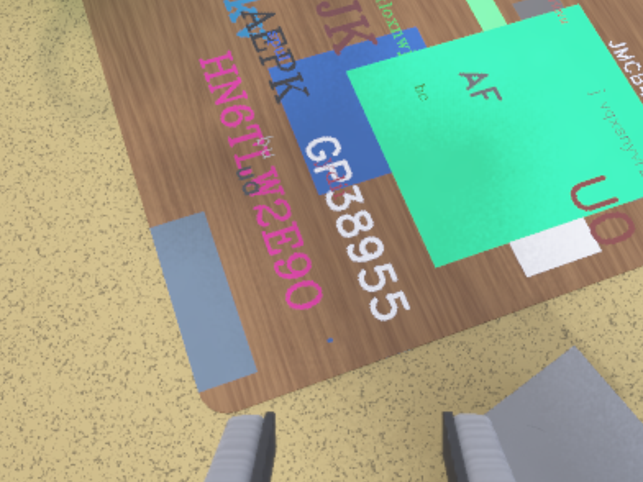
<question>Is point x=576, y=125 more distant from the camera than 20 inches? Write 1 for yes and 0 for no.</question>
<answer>0</answer>
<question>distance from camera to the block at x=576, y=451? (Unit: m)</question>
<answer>about 0.273 metres</answer>
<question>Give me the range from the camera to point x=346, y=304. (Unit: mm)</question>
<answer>about 344 millimetres</answer>
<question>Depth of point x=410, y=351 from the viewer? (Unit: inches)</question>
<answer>about 13.3 inches</answer>
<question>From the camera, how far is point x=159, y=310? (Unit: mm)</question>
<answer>about 344 millimetres</answer>
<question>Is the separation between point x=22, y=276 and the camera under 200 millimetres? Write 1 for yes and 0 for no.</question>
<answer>0</answer>
